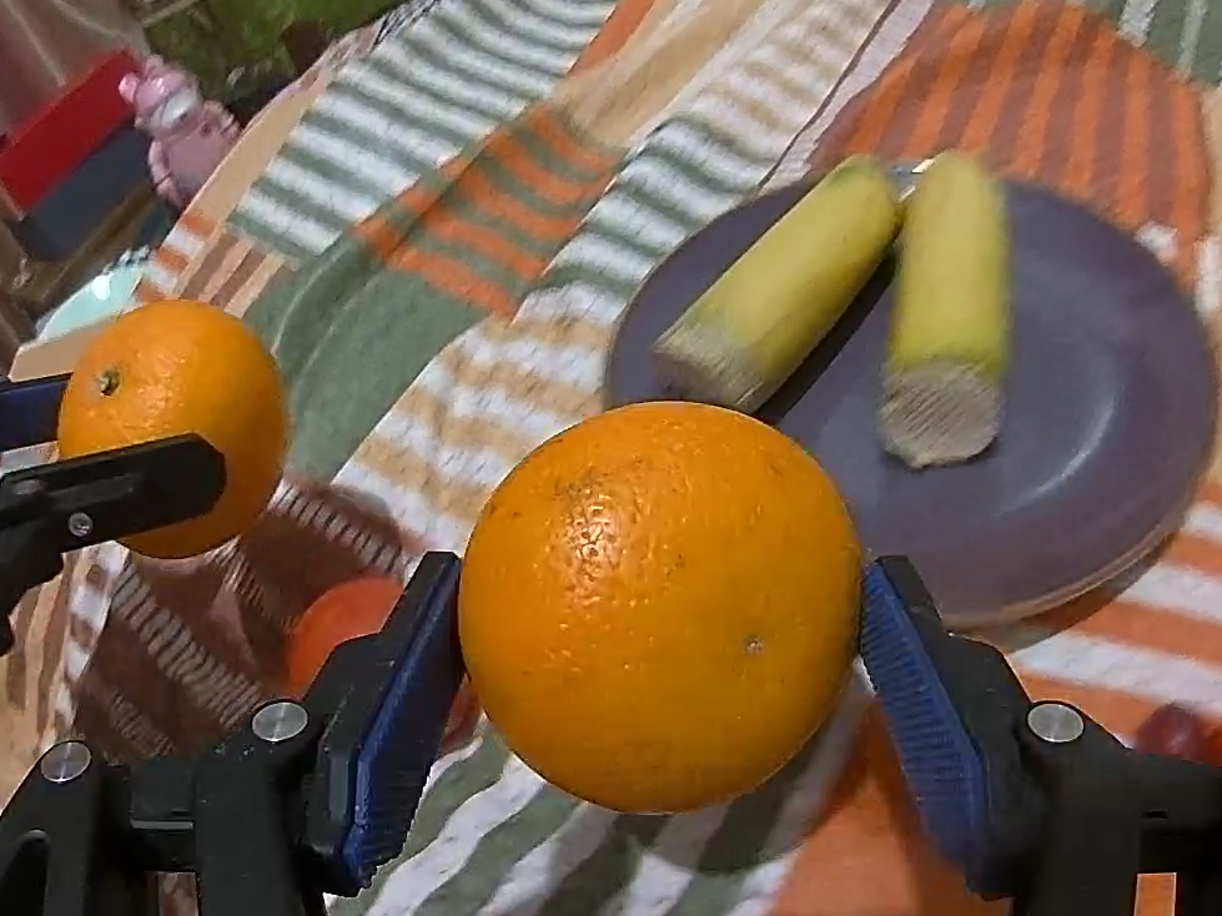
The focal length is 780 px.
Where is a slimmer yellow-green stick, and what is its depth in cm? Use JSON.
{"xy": [755, 325], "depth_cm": 21.9}
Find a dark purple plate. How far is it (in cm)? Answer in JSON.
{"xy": [1109, 392], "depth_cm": 20.1}
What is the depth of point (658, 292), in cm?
26.7
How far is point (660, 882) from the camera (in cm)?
14.0
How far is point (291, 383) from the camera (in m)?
0.290
